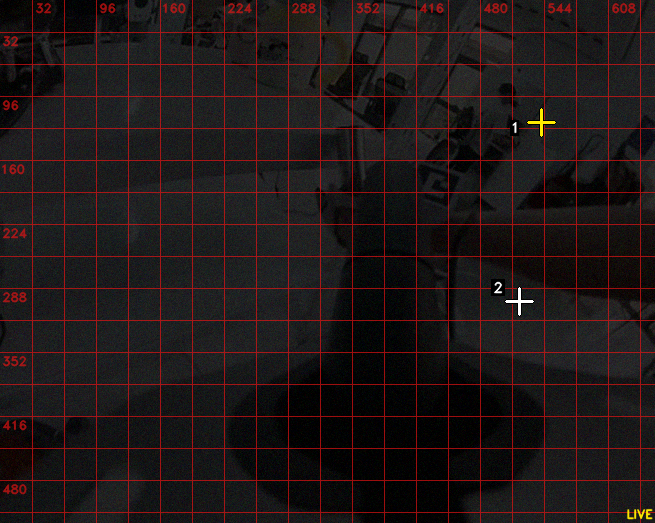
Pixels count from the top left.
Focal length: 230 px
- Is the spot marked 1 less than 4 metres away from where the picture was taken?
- yes
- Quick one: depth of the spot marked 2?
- 1.34 metres
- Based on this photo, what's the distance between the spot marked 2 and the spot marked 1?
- 2.29 metres
